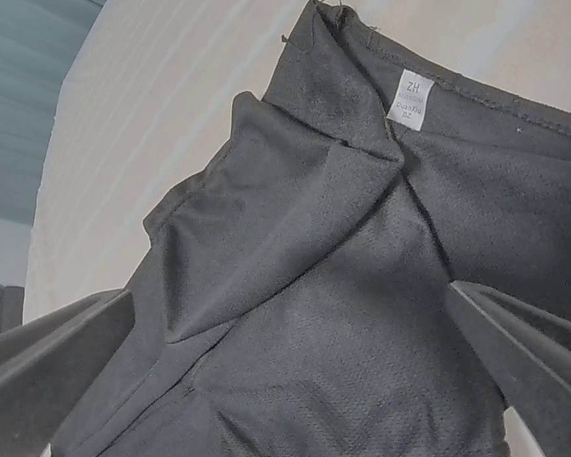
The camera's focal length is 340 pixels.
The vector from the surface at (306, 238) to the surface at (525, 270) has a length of 0.089 m.
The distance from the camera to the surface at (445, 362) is 0.114 m.
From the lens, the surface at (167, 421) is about 0.235 m away.
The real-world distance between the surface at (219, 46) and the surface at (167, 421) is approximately 0.308 m.
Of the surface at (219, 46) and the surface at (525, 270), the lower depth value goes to the surface at (525, 270).
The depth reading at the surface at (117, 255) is 0.351 m.
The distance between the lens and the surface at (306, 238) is 0.157 m.
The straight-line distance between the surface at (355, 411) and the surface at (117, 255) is 0.298 m.
